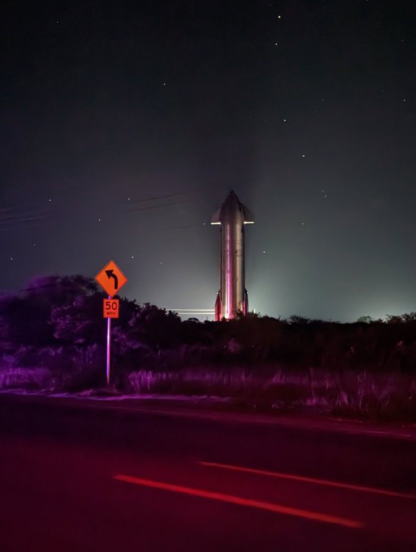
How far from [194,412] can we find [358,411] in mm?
4126

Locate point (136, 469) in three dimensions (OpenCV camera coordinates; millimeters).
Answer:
(-996, 2706, 10060)

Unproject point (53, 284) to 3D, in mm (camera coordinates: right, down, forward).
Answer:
(-8939, 489, 41404)

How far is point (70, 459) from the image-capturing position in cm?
1087

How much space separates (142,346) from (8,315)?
1140 cm

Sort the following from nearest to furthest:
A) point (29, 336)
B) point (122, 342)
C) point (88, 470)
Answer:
1. point (88, 470)
2. point (122, 342)
3. point (29, 336)

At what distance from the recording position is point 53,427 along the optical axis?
1473 cm

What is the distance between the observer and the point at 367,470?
33.1 ft

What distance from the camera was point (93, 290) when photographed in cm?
3969

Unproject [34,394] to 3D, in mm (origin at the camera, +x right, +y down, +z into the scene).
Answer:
(-5841, 3981, 24286)

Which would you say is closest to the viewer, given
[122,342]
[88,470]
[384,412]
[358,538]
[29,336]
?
[358,538]

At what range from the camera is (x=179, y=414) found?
1727 cm

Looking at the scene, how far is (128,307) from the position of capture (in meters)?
38.0

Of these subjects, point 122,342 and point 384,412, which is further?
point 122,342

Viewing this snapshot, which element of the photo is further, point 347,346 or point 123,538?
point 347,346

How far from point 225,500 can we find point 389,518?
1.85 m

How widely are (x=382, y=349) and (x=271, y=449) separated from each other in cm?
2452

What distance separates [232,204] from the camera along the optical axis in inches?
2486

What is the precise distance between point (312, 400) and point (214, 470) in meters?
9.73

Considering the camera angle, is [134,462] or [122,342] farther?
[122,342]

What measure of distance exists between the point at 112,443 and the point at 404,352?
74.8 feet

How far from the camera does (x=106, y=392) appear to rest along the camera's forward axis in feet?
77.0

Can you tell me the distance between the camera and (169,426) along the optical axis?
14882 millimetres
